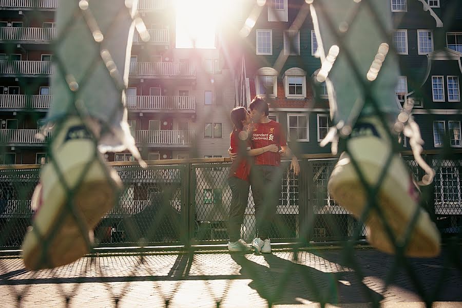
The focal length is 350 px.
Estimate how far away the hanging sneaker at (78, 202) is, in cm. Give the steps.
Edge pixels: (80, 118), (29, 269)
True span across the line of sight: about 40.3 cm
Apparent span = sqrt((80 - 29)^2 + (269 - 118)^2) = 159 px
Depth = focal length * true span / apparent span = 350 * 40.3 / 159 = 88.7 cm
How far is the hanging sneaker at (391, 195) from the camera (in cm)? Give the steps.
Edge pixels: (358, 121), (437, 255)
True span across the line of sight: about 37.4 cm
Apparent span = sqrt((437 - 358)^2 + (255 - 121)^2) = 156 px
Depth = focal length * true span / apparent span = 350 * 37.4 / 156 = 83.9 cm
